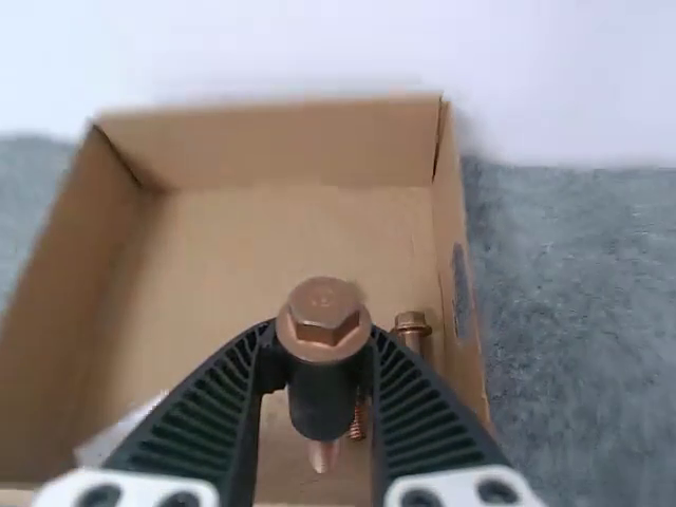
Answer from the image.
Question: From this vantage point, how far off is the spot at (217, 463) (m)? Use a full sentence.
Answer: The camera is separated from the spot at (217, 463) by 0.081 m.

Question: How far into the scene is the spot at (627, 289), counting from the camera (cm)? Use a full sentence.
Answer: The distance between the lens and the spot at (627, 289) is 25.8 cm.

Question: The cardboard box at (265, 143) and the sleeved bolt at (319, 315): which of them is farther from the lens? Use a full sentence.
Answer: When the cardboard box at (265, 143) and the sleeved bolt at (319, 315) are compared by camera distance, the farther is the cardboard box.

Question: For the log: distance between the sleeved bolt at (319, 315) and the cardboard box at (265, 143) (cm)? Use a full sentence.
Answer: distance from the sleeved bolt at (319, 315) to the cardboard box at (265, 143) is roughly 18.6 cm

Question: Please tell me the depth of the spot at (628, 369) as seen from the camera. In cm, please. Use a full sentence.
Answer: From the lens, the spot at (628, 369) is about 23.5 cm away.

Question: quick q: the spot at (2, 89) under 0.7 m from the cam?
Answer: Yes.

